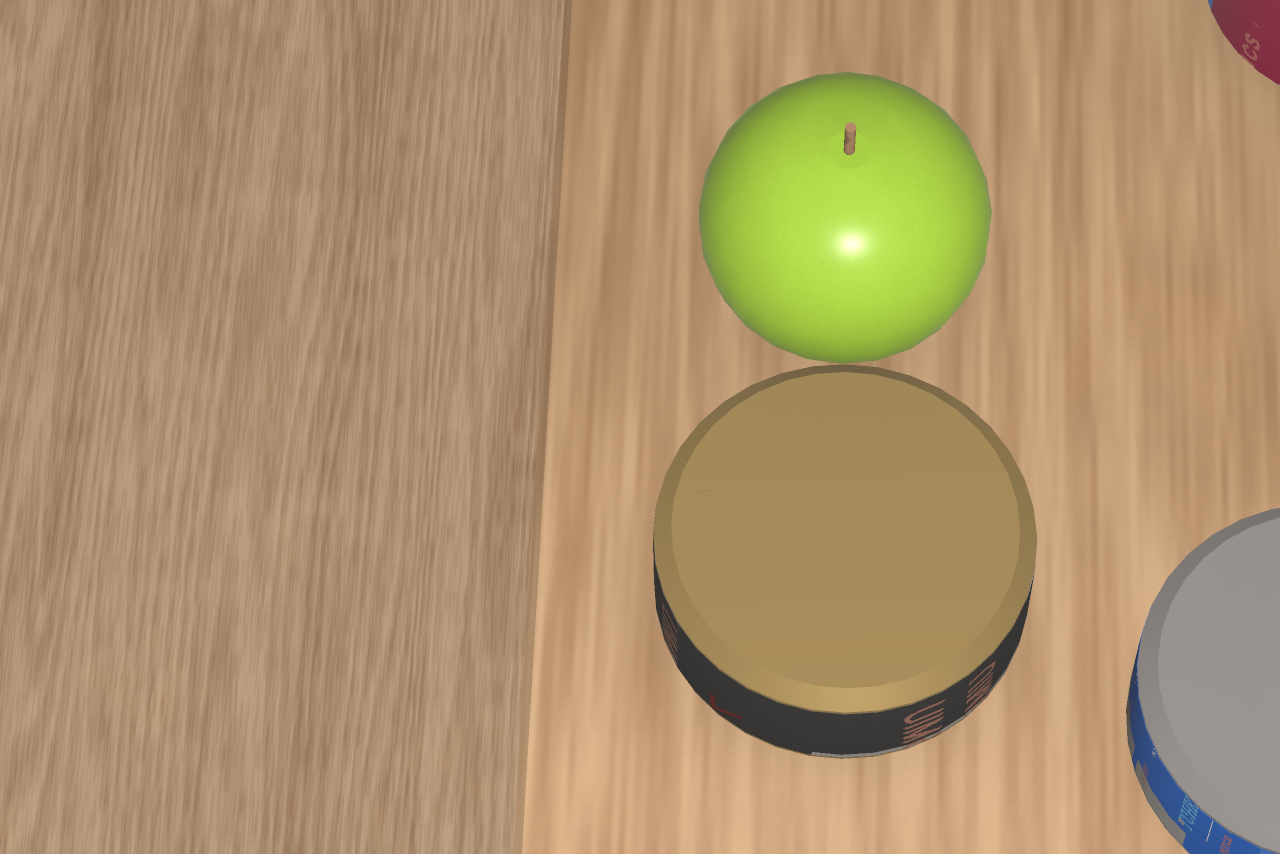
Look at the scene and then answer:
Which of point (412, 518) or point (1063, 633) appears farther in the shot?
point (412, 518)

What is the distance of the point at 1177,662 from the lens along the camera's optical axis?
2.937 feet

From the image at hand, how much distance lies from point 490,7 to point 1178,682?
107.6cm

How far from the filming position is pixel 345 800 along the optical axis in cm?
174.9

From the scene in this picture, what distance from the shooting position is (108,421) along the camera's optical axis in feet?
6.004

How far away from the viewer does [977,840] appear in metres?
0.915

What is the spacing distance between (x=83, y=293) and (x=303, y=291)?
0.099 m

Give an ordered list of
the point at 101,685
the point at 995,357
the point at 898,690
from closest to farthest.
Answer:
the point at 898,690 → the point at 995,357 → the point at 101,685

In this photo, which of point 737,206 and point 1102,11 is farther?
point 1102,11

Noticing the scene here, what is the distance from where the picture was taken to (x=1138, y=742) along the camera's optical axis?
90.6 cm

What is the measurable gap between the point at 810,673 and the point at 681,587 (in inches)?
1.37

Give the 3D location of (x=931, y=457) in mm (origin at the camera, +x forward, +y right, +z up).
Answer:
(918, 65, -7)

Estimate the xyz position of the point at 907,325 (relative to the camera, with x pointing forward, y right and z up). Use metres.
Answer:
(0.932, 0.060, 0.023)

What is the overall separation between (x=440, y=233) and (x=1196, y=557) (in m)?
0.992

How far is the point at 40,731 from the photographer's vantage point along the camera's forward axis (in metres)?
1.765

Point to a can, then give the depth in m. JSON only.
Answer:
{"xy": [843, 560], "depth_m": 0.907}

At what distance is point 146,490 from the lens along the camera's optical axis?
1815mm

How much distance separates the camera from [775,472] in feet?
3.008
